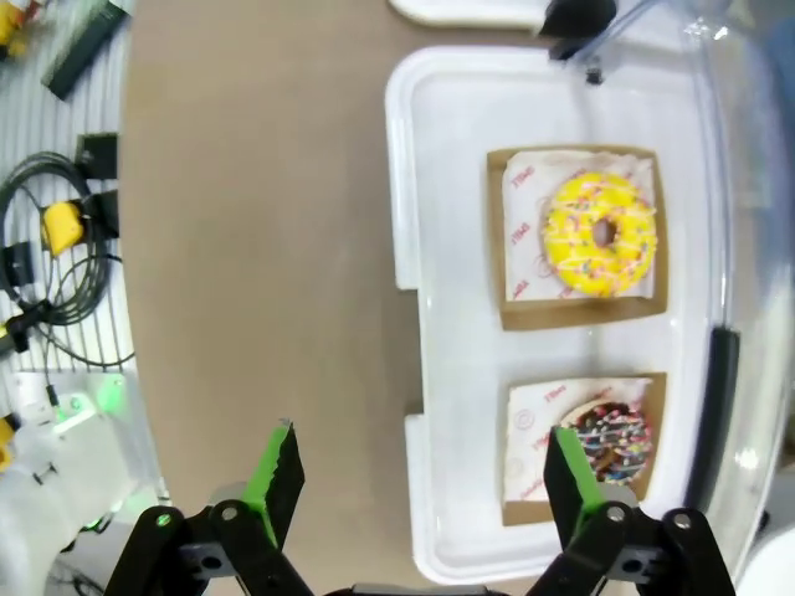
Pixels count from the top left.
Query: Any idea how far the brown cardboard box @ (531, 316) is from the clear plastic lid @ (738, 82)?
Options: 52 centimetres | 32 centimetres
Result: 32 centimetres
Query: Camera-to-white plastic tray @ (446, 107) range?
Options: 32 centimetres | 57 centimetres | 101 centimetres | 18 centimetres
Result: 32 centimetres
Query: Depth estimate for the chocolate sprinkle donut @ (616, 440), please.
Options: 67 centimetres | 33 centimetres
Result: 33 centimetres
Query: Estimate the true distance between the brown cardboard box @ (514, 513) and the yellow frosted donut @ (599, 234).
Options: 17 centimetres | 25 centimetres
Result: 25 centimetres
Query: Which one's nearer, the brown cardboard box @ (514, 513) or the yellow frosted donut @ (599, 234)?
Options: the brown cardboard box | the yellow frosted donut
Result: the yellow frosted donut
